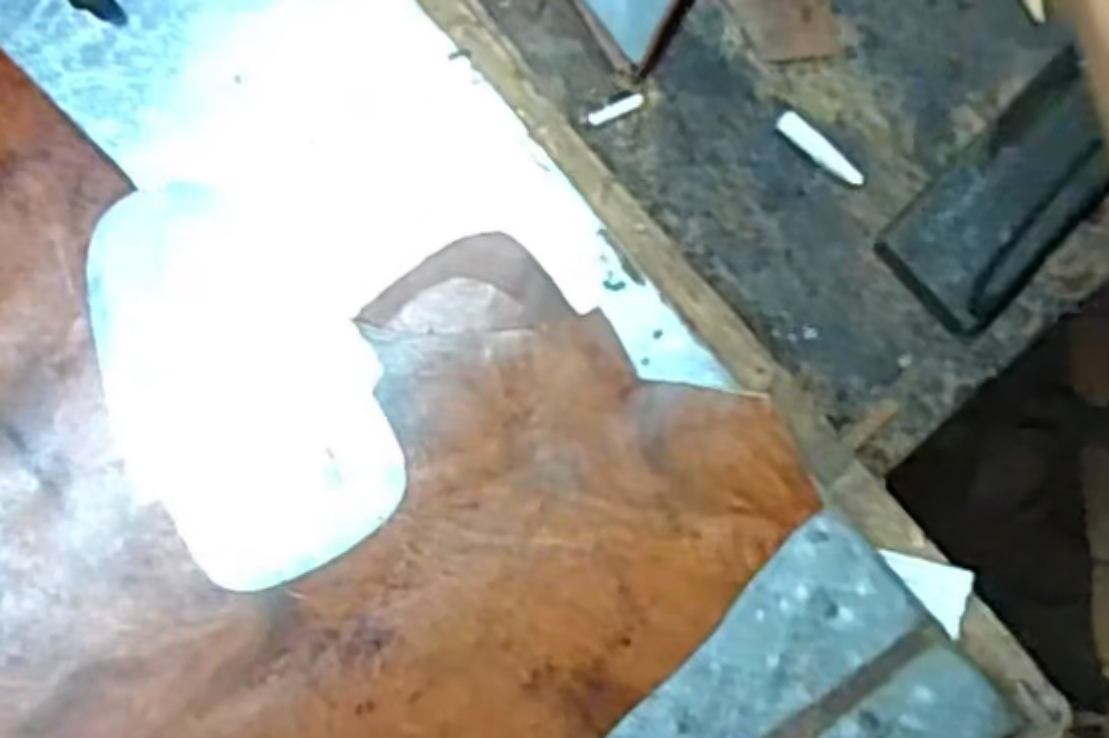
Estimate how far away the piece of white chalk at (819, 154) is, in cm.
49.1
